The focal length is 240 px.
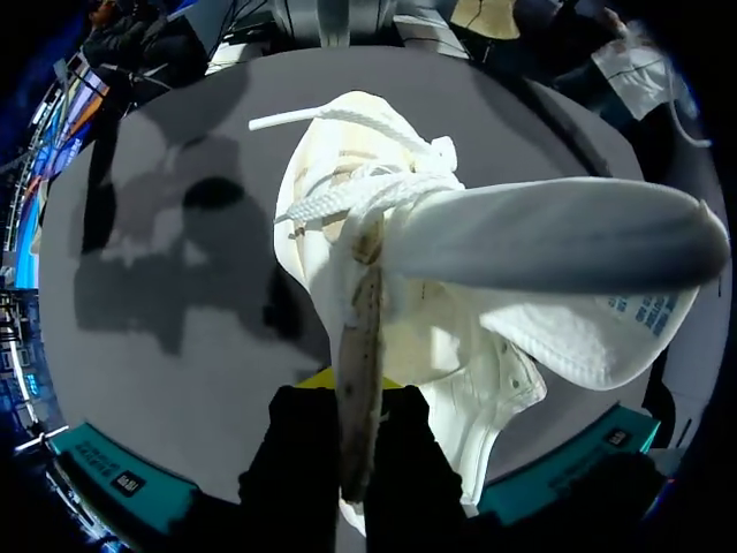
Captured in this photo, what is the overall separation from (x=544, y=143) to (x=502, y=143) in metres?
0.090

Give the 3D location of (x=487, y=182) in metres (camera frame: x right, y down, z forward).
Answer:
(0.135, -0.100, 0.222)

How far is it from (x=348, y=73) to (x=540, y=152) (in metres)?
0.269

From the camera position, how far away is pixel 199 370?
7.87 inches

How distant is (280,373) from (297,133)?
23.8cm

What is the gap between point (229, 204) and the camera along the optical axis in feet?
0.685

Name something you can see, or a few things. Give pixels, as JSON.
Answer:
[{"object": "raised white tongue", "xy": [553, 235]}]

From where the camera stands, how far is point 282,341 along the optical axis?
206mm

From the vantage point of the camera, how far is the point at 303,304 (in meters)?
0.208

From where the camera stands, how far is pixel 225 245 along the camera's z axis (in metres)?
0.207

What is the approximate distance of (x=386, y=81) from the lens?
222 mm

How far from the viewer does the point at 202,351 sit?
0.660 ft

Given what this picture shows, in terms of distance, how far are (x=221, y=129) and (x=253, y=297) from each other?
0.200 meters

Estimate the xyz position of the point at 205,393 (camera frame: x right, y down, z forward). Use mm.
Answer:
(-166, 125, 199)

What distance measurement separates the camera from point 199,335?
0.202 m
